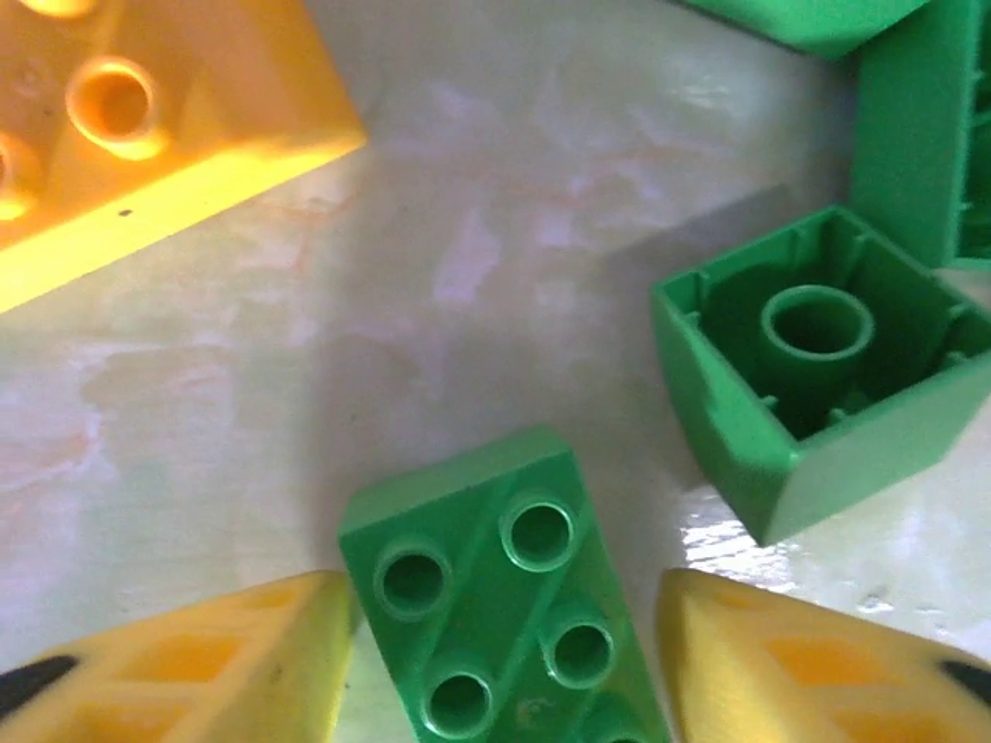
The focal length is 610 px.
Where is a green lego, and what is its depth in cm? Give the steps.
Location: (486, 584)
Edge pixels: (386, 660), (615, 579)
Span in the image = √((615 − 386)² + (660 − 579)²) = 243 px
Physical span ≈ 3.1 cm
Distance from the camera = focal length × physical span ÷ span in the image = 610 × 3.1 ÷ 243 = 7.8 cm
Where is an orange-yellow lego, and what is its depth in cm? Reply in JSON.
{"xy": [152, 115], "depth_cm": 6.3}
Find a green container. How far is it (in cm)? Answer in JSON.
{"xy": [827, 30], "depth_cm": 8.6}
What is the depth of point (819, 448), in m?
0.070
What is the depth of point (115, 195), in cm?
6.6
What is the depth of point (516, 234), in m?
0.093
